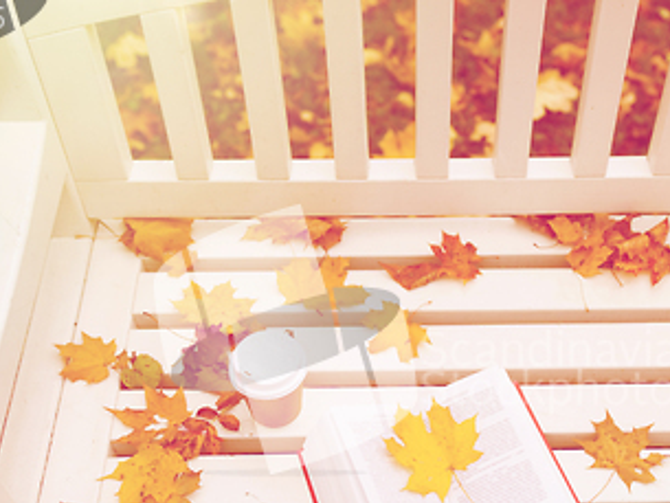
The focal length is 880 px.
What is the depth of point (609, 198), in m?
1.18
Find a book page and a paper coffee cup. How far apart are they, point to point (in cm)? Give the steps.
Book page: pixel (504, 466), depth ≈ 98.0 cm
Paper coffee cup: pixel (271, 376), depth ≈ 95.8 cm
Difference in the image plane ≈ 27.5 cm
Depth difference = 98.0 − 95.8 = 2.2 cm
Distance = √(difference in the image plane² + depth difference²) = √(27.5² + 2.2²) = 27.6 cm
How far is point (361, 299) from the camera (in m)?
1.11
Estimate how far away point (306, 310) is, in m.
1.10
